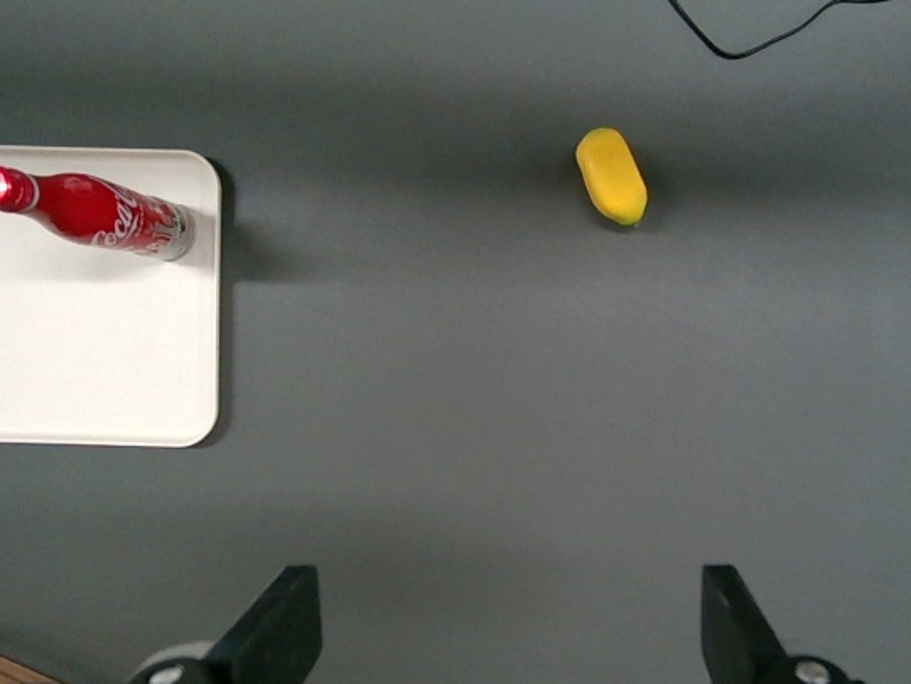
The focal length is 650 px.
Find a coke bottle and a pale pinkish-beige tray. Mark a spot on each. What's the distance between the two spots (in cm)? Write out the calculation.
Coke bottle: pixel (102, 215), depth ~ 47.7 cm
Pale pinkish-beige tray: pixel (98, 353), depth ~ 59.3 cm
Offset in the image plane ~ 13.2 cm
Depth offset = 59.3 - 47.7 = 11.6 cm
Total distance = sqrt(offset in the image plane**2 + depth offset**2) = sqrt(13.2**2 + 11.6**2) = 17.6 cm
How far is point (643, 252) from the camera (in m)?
0.596
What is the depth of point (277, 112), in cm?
59.1
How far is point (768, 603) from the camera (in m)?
0.603
